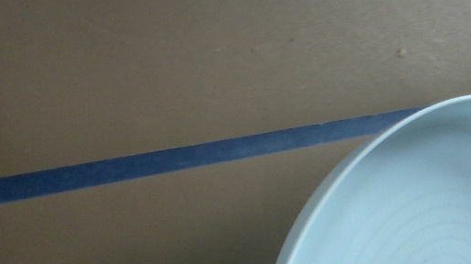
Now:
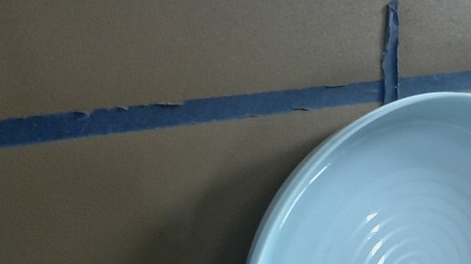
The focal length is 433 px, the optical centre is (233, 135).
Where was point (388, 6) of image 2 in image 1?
out of view
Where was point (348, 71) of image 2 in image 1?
out of view
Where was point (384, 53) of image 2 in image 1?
out of view
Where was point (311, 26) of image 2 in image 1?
out of view
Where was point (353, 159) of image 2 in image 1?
out of view
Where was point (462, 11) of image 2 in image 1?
out of view
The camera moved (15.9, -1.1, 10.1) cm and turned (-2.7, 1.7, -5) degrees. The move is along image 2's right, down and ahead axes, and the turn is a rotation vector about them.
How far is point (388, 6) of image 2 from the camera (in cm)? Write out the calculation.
Match in image 1: out of view, so can't triangulate
Depth by eye ≈ 19.5 cm
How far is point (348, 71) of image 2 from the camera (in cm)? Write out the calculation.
Match in image 1: out of view, so can't triangulate
Depth by eye ≈ 19.1 cm
